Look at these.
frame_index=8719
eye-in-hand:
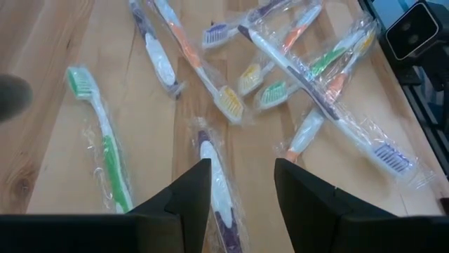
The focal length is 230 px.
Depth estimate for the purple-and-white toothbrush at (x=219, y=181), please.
about 156 millimetres
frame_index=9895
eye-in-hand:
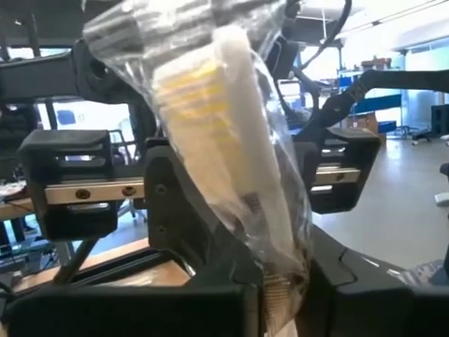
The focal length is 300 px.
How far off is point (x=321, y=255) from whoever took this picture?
about 70 millimetres
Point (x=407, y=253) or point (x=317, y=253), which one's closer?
point (x=317, y=253)
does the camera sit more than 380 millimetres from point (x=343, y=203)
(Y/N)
N
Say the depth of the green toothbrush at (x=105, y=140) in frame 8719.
about 159 millimetres
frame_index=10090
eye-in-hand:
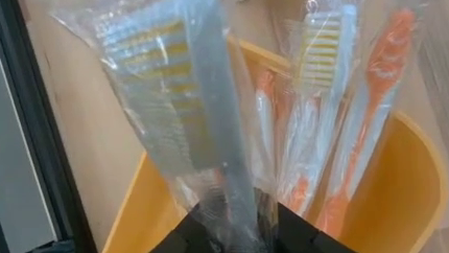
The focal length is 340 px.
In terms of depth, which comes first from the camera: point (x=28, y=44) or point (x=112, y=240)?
point (x=112, y=240)
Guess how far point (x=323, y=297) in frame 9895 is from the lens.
about 62 millimetres
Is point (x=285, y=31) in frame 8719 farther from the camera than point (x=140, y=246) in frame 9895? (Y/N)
N
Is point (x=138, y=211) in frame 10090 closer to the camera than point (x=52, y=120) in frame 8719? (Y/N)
N
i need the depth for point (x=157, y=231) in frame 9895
about 152 millimetres
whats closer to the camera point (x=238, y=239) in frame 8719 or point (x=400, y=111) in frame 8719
point (x=238, y=239) in frame 8719
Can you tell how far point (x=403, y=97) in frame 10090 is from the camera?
about 199 millimetres
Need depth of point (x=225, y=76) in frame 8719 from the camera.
about 210 millimetres
